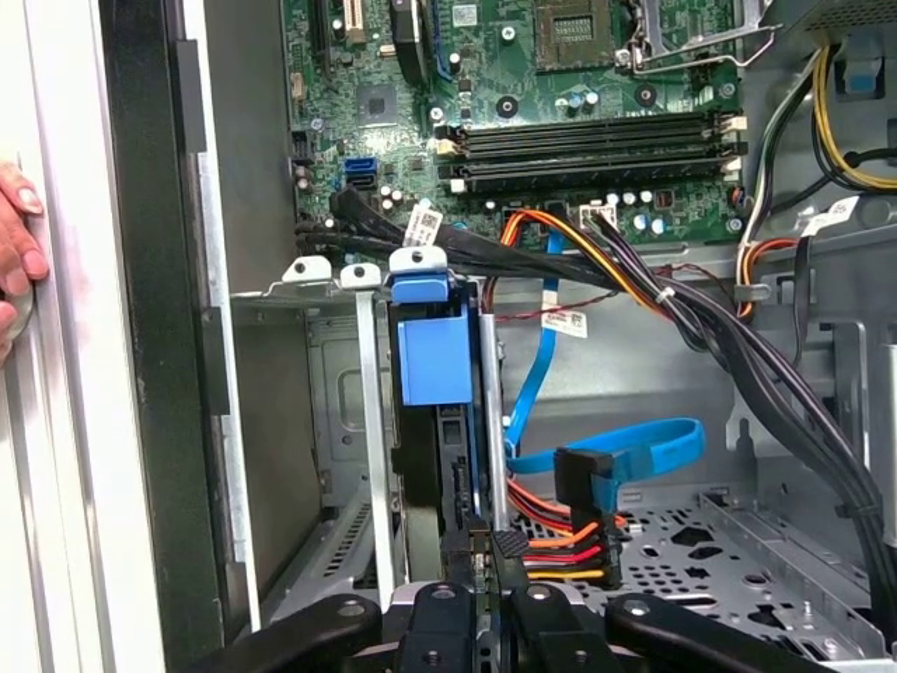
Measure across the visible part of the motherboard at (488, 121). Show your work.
True size ≈ 23.9 cm
Opposite edges: (292, 121), (743, 121)
Apparent size = 743 − 292 = 451 px
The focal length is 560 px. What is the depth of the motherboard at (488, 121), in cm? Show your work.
Distance from the camera = focal length × true size / apparent size = 560 × 23.9 / 451 = 29.7 cm
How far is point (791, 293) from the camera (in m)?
0.253
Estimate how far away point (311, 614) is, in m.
0.105
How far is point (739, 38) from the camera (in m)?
0.284
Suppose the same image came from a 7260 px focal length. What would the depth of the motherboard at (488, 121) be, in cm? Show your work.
Distance from the camera = focal length × true size / apparent size = 7260 × 23.9 / 451 = 384.7 cm
